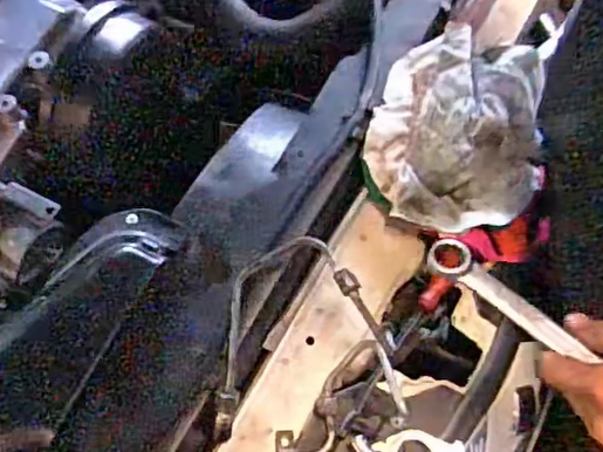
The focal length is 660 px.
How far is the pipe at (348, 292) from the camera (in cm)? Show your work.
Edges: (324, 241), (216, 443)
Real size: about 17.4 cm
Size in pixels = sqrt((324 - 216)^2 + (443 - 241)^2) = 229 px
Distance = focal length * real size / size in pixels = 660 * 17.4 / 229 = 50.1 cm
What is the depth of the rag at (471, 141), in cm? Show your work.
Edges: (459, 23), (459, 233)
Real size: about 17.9 cm
Size in pixels = 233 - 23 = 210 px
Distance = focal length * real size / size in pixels = 660 * 17.9 / 210 = 56.3 cm
